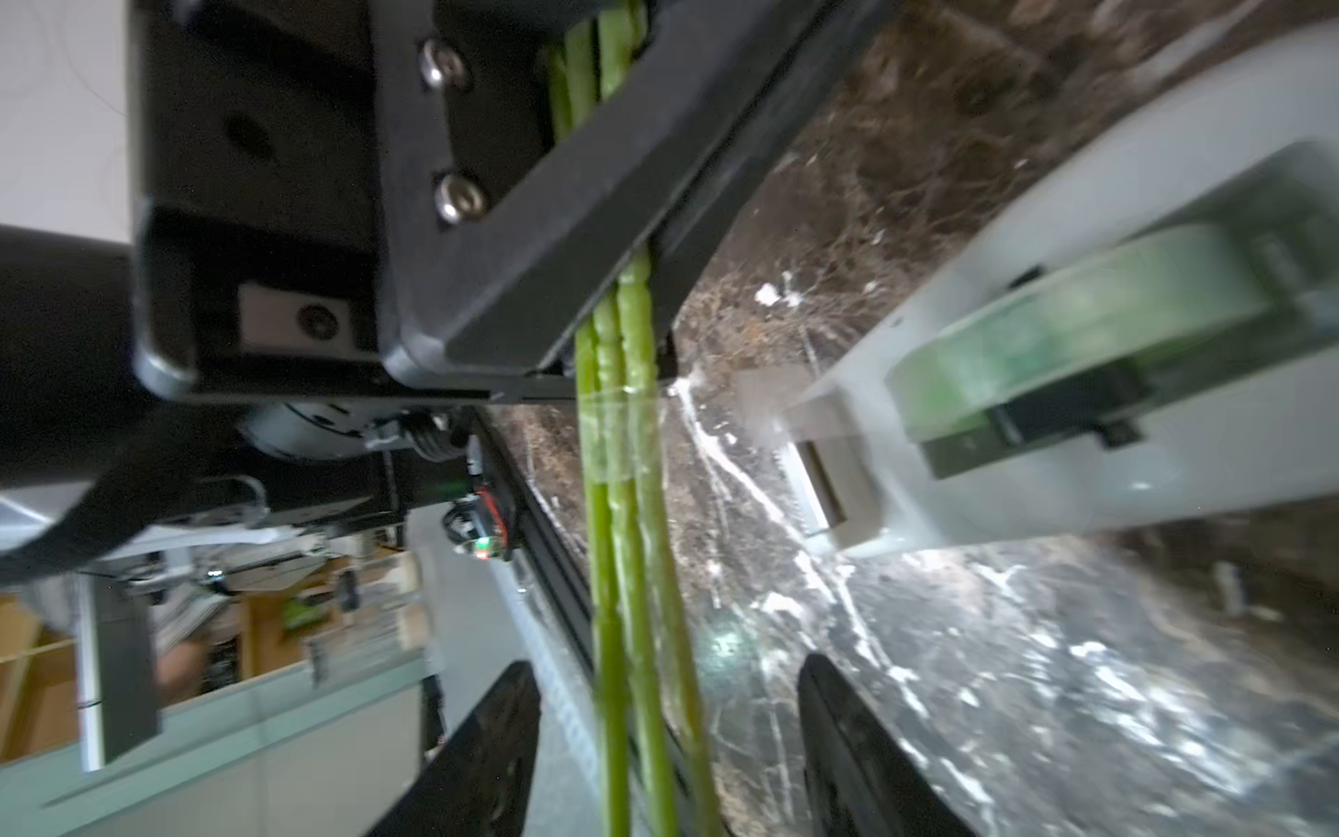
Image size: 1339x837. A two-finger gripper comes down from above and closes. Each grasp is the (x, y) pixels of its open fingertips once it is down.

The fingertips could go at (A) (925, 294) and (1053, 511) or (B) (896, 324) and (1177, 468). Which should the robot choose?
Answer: A

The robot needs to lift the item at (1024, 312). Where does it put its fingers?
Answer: [[947, 260], [1080, 520]]

